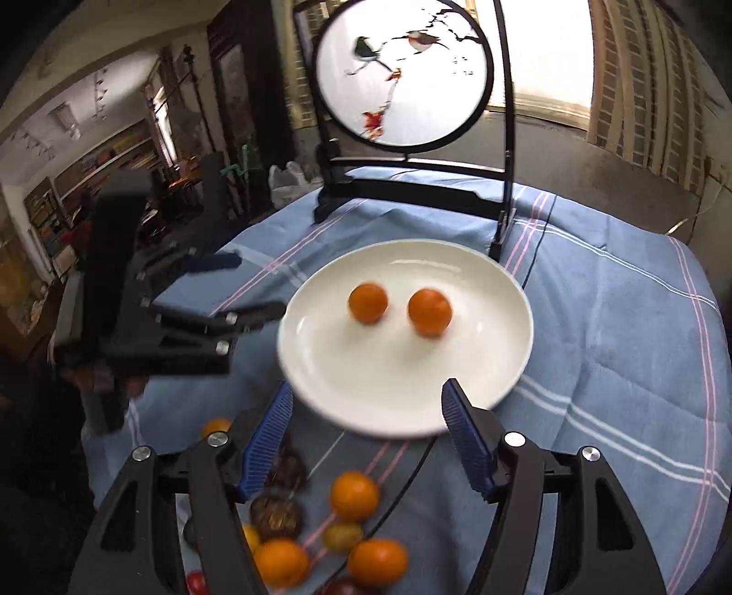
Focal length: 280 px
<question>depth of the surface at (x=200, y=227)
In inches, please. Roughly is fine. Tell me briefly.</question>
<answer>The depth of the surface at (x=200, y=227) is 66 inches.</answer>
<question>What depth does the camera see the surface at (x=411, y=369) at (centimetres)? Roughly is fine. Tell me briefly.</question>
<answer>The distance between the lens and the surface at (x=411, y=369) is 25 centimetres.</answer>
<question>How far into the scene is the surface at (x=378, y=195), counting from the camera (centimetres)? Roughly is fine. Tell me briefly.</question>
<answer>The range from the camera to the surface at (x=378, y=195) is 49 centimetres.</answer>
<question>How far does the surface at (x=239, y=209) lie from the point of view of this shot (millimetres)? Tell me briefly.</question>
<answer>The distance from the camera to the surface at (x=239, y=209) is 1929 millimetres.</answer>
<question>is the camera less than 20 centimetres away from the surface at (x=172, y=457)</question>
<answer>yes</answer>
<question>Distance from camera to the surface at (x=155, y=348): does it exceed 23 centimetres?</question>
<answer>no</answer>
